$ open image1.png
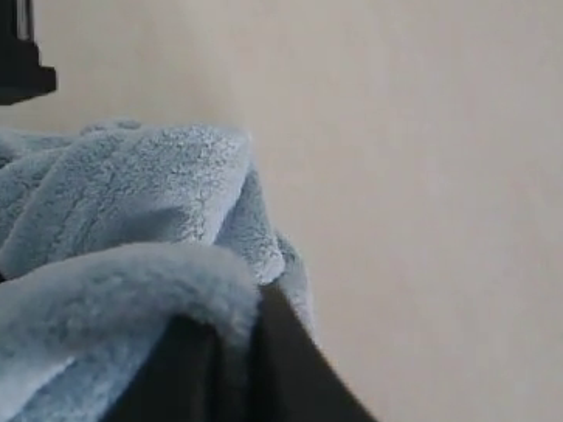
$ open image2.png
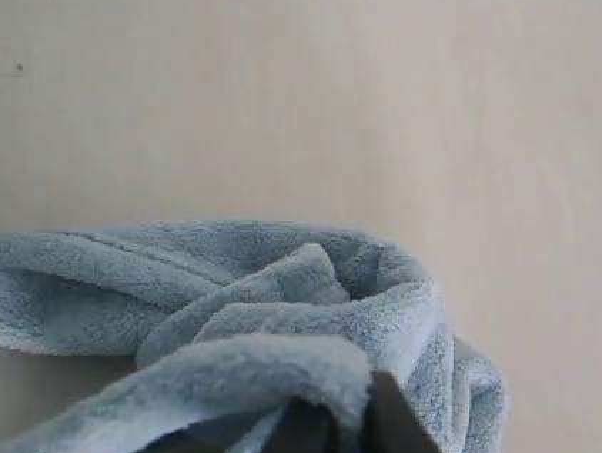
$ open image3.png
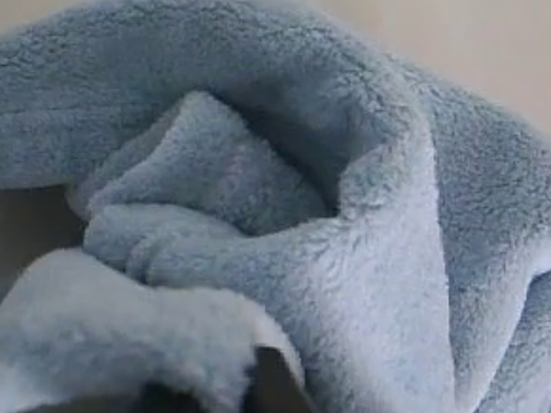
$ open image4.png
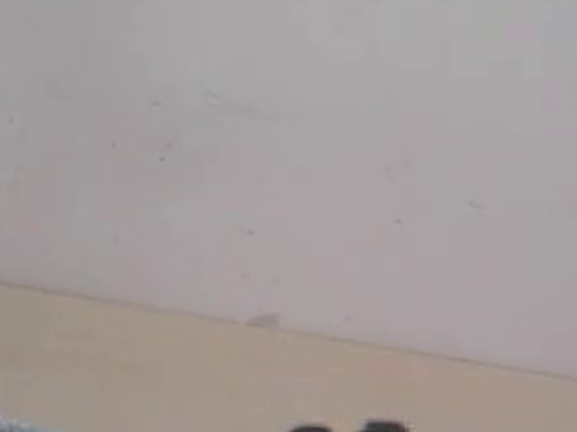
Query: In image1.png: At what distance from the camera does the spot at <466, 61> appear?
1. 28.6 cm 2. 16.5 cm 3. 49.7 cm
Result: 3
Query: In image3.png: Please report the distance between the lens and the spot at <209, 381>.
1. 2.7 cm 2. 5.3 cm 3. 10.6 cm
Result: 3
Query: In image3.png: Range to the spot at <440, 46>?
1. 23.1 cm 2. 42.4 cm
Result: 2
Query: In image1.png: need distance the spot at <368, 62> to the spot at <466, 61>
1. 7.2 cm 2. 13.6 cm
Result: 1
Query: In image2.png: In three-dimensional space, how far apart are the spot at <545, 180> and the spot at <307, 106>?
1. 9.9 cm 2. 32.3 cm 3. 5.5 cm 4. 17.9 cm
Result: 4
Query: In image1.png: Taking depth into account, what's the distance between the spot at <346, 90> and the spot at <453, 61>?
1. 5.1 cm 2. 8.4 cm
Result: 2
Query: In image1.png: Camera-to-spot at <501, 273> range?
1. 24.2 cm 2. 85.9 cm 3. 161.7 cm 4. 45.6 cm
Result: 4
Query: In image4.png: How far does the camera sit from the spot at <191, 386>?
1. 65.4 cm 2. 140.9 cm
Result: 1
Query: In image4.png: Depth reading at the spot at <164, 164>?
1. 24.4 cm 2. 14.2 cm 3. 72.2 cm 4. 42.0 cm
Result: 3
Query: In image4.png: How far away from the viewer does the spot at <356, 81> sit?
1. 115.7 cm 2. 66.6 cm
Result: 2
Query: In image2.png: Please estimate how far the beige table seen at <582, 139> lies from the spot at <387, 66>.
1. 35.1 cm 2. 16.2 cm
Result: 2
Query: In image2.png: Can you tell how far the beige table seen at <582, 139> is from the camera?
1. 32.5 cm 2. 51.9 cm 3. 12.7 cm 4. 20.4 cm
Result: 2
